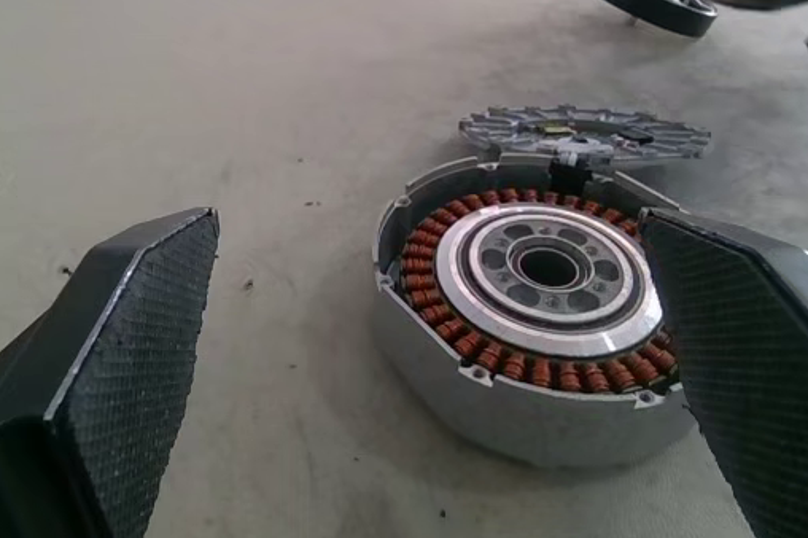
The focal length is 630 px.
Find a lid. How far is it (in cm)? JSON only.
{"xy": [598, 128], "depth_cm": 23.0}
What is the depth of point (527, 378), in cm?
12.7
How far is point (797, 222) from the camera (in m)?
0.206
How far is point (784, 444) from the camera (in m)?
0.066
